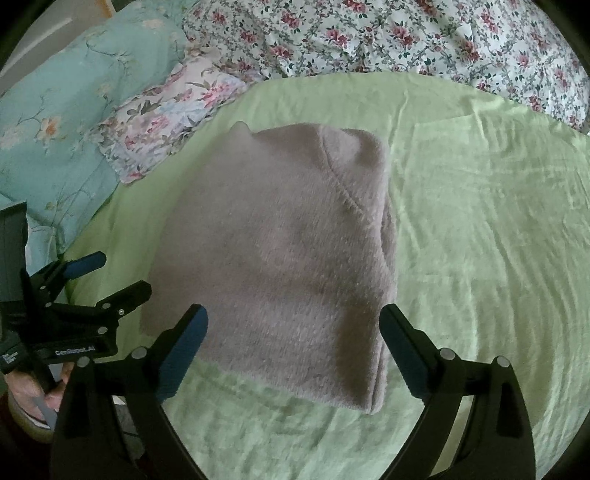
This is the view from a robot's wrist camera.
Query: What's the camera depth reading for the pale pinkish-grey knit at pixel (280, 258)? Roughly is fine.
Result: Depth: 16 cm.
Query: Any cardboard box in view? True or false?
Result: False.
